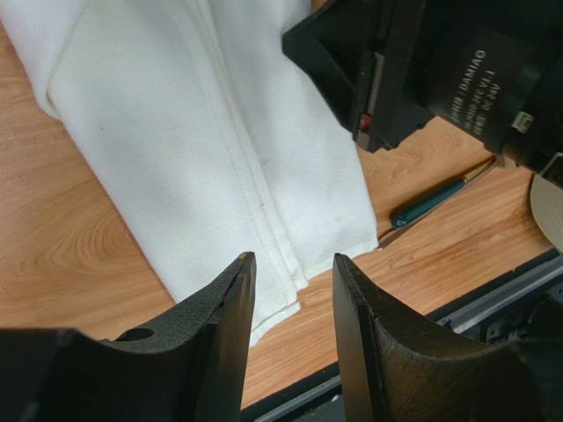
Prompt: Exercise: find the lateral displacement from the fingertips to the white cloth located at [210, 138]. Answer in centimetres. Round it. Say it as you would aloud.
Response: Five centimetres left.

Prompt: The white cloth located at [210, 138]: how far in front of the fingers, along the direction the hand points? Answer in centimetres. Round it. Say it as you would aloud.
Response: Nine centimetres.

